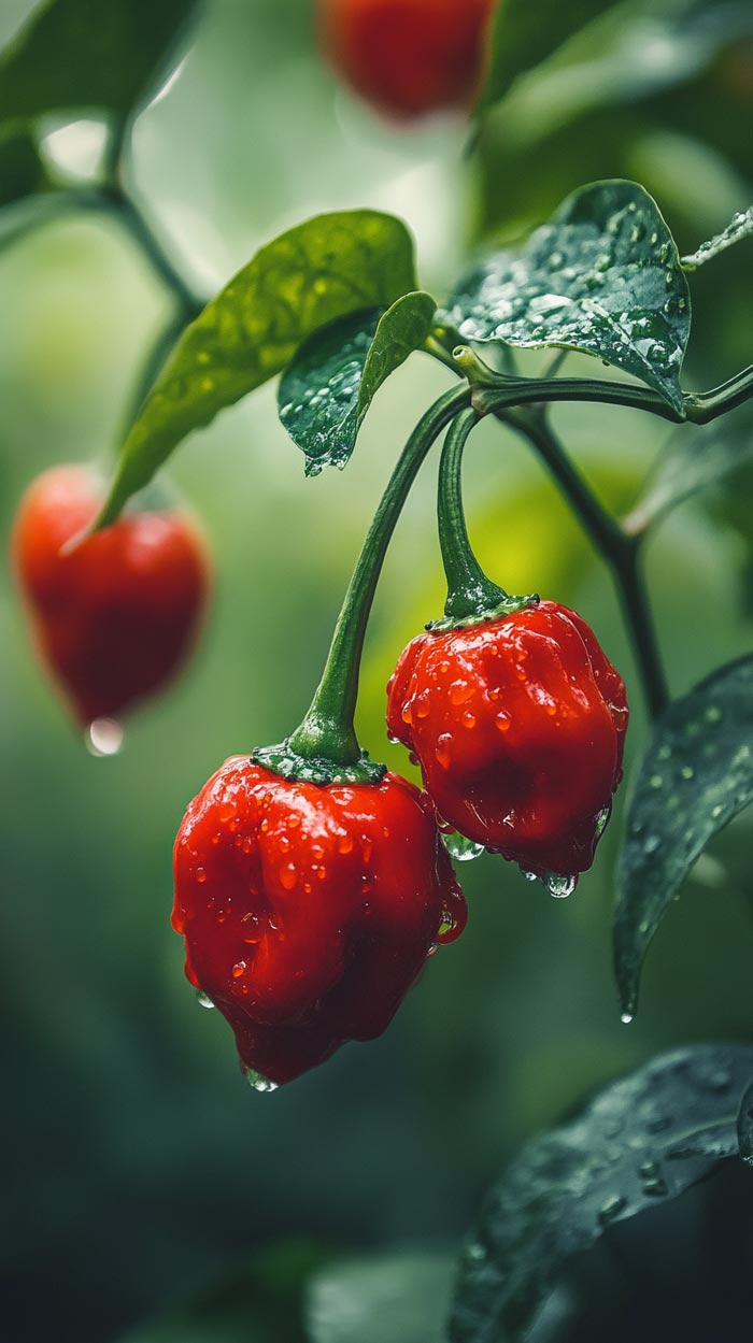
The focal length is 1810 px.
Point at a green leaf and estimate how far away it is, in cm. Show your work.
Position in the image: (265, 328)
Edge pixels: (98, 522), (392, 215)
Span in pixels = sqrt((392 - 98)^2 + (522 - 215)^2) = 425 px
Real span: about 6.4 cm
Distance from the camera = focal length * real span / span in pixels = 1810 * 6.4 / 425 = 27.3 cm
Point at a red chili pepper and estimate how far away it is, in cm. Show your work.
Position in the image: (307, 910)
Edge pixels: (280, 1082), (328, 786)
Span in pixels = sqrt((328 - 280)^2 + (1082 - 786)^2) = 300 px
Real span: about 4.2 cm
Distance from the camera = focal length * real span / span in pixels = 1810 * 4.2 / 300 = 25.3 cm
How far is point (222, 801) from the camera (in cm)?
26.1
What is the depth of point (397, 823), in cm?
25.4
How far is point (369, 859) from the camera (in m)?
0.25
